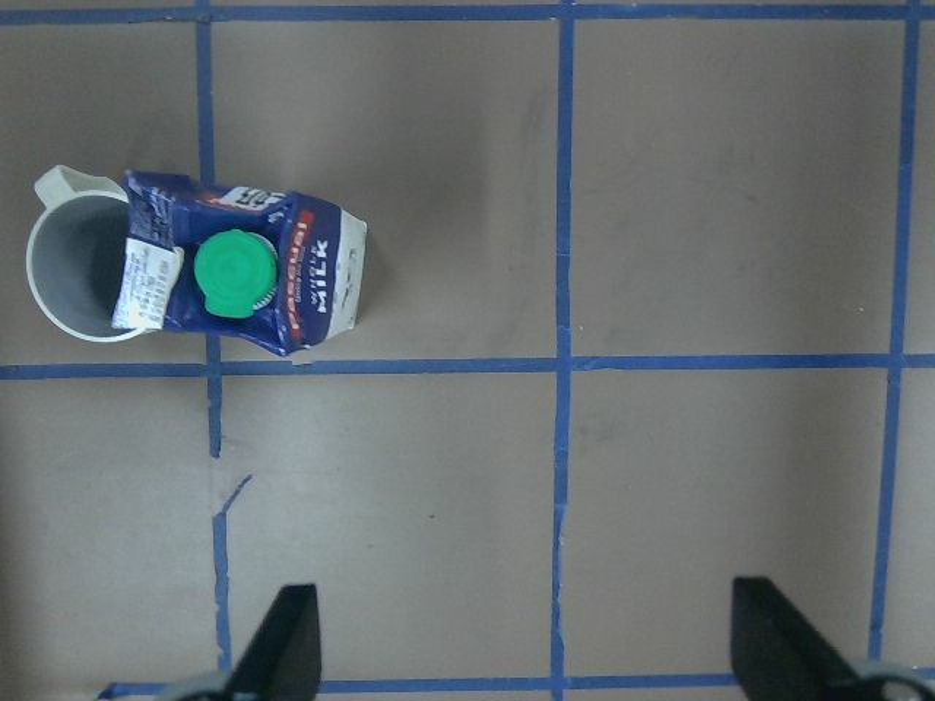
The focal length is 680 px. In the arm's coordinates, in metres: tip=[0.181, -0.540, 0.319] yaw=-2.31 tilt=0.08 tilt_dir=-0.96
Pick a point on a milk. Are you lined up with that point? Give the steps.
Milk: pixel (287, 278)
Where the gripper would land: (481, 416)
Gap right in the image ≈ -0.093 m
Gap up in the image ≈ 0.089 m
Image right, in the arm's axes = (cos(yaw), sin(yaw)) = (cos(-2.31), sin(-2.31)) = (-0.674, -0.739)
Image up, in the arm's axes = (-sin(yaw), cos(yaw)) = (0.739, -0.674)
Move = gap right × image right + gap up × image up = -0.093 × (-0.674, -0.739) + 0.089 × (0.739, -0.674) = (0.128, 0.009) m
New position = tip + move = (0.181, -0.540) + (0.128, 0.009) = (0.309, -0.531) m
Length of the move = √(0.128² + 0.009²) = 0.128 m
Lined up (within 0.02 m)? 0.128 ≥ 0.02, so no
